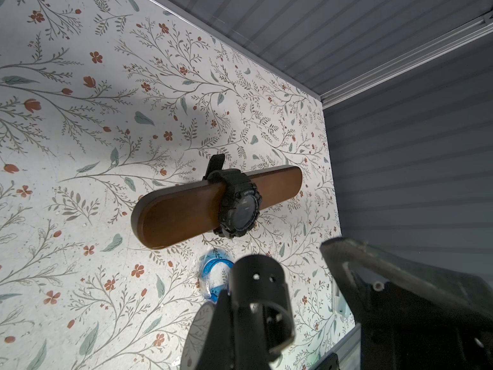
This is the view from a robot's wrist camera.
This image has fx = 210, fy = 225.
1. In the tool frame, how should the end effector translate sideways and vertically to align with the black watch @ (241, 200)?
0.014 m right / 0.025 m down.
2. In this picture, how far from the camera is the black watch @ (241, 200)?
0.210 m.
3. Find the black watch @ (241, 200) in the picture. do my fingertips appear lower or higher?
Lower.
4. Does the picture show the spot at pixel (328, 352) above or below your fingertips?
Below.
